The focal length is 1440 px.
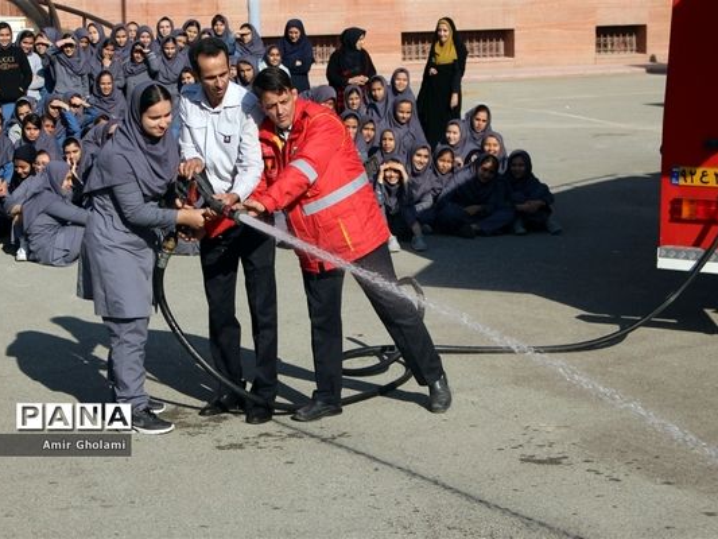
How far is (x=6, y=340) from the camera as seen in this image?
29.5ft

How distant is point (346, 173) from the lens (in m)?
6.95

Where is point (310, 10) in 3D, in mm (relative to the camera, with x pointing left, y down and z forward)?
(966, -5166, 28711)

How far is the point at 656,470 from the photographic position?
629 cm

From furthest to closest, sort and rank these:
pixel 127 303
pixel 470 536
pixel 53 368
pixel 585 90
pixel 585 90
pixel 53 368
pixel 127 303
pixel 470 536

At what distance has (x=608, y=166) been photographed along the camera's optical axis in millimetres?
16213

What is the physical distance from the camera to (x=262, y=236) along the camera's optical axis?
7.12 meters

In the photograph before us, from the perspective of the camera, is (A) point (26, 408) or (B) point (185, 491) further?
(A) point (26, 408)

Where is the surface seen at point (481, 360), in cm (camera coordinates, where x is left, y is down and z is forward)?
(-70, 52, 828)

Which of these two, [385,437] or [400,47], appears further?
[400,47]

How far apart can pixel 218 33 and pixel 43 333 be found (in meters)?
9.23

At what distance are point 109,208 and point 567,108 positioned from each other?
1699 centimetres

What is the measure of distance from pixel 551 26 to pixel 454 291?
21.8m

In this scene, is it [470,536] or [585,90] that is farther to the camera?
[585,90]

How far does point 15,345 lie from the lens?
349 inches

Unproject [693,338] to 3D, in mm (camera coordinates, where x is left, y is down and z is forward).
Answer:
(-2026, 421, 8761)

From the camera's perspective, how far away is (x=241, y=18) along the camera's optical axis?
93.1 feet

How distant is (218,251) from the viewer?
7.07 meters

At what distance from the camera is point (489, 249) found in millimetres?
11807

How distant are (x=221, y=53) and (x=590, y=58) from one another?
25.5 m

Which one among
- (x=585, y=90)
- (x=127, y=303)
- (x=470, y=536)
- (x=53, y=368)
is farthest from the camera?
(x=585, y=90)

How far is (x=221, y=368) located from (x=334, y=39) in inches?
891

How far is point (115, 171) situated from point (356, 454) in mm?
1724
